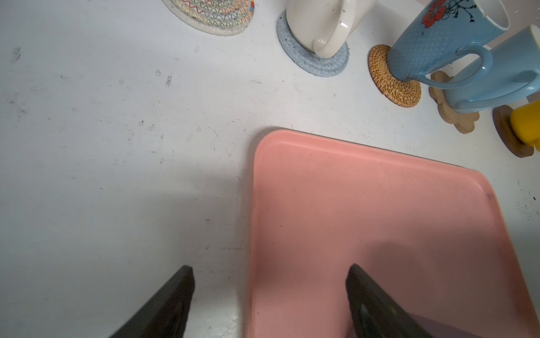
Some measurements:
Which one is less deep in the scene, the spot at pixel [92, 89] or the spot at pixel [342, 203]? spot at pixel [92, 89]
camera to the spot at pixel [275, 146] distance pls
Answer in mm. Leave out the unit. 188
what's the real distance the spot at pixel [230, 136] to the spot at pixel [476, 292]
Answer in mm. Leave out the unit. 338
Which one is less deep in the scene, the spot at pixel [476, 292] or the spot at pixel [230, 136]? spot at pixel [230, 136]
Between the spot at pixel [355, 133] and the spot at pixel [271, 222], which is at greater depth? spot at pixel [355, 133]
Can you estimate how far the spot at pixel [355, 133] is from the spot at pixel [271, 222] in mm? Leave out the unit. 155
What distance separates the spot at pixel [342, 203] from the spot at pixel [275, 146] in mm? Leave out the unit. 90
